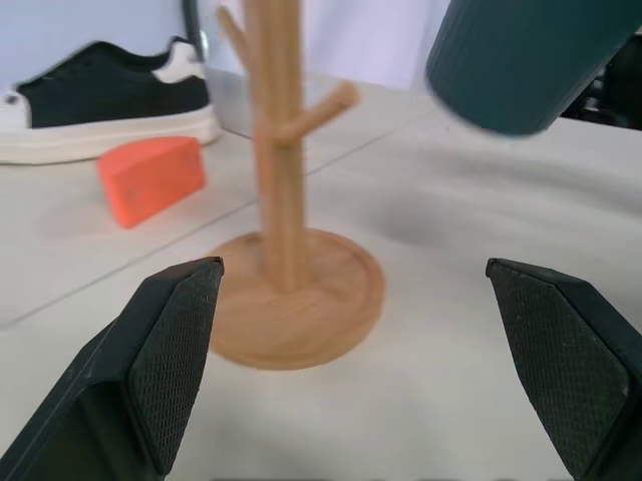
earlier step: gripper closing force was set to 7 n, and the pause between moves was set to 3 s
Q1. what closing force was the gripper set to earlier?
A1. 7 n

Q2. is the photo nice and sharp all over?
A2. no, the objects on the table look soft and blurry.

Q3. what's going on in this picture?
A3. a gripper's two dark fingers are open in front of a wooden stand with pegs on a white table, with a dark teal cup-like object, an orange block and a black and white shoe around it.

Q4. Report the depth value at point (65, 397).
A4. 2.2 inches.

